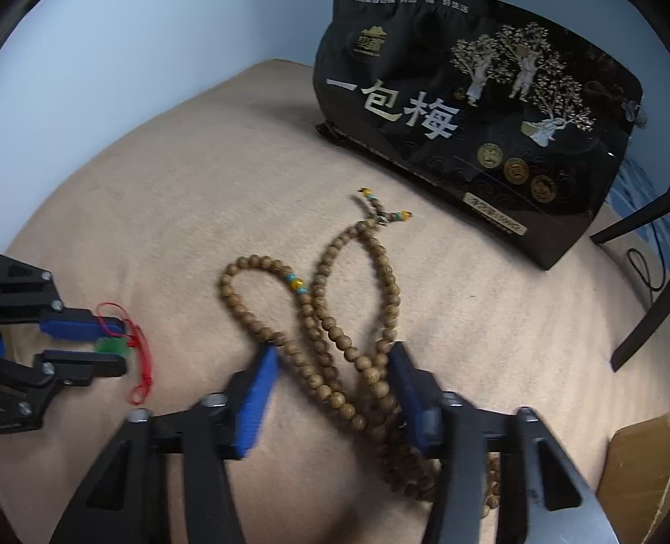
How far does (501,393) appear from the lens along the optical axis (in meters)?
0.102

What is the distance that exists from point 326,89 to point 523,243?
192mm

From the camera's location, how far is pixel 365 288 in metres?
0.136

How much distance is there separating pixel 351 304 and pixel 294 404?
54 mm

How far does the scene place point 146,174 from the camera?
0.662 feet

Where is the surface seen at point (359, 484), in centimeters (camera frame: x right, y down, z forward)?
(1.0, 8.5, 8.3)

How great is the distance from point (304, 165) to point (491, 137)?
0.136 meters

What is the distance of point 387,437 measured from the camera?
93mm

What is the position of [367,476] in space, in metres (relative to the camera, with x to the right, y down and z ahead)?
(0.013, 0.082, 0.085)

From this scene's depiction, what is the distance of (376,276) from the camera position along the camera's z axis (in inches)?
5.50

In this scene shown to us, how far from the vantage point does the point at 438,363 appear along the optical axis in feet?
0.370

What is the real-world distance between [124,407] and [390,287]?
0.505ft

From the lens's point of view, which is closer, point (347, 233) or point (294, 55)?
point (347, 233)

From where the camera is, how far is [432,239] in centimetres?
15.6

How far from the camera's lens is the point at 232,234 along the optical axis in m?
0.155

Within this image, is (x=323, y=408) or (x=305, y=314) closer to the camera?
(x=323, y=408)

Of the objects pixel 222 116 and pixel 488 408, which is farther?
pixel 222 116

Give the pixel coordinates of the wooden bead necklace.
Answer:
(338, 295)
